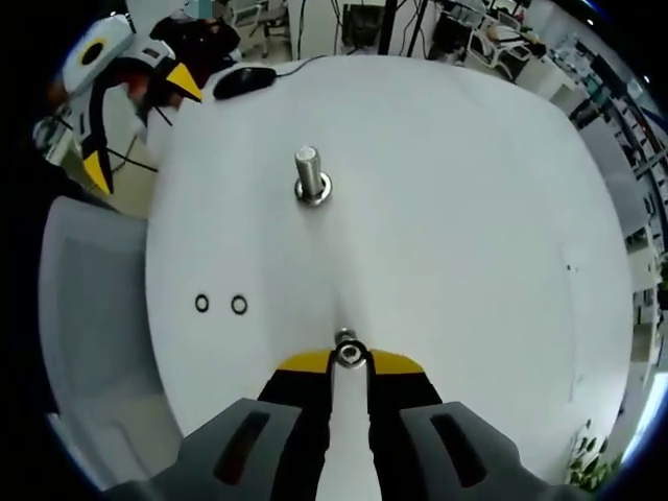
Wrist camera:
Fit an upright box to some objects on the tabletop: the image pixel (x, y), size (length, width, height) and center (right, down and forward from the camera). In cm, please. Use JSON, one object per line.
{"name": "silver metal bolt", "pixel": [312, 187], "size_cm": [3.4, 2.8, 6.8], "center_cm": [-1.9, -6.2, 19.0]}

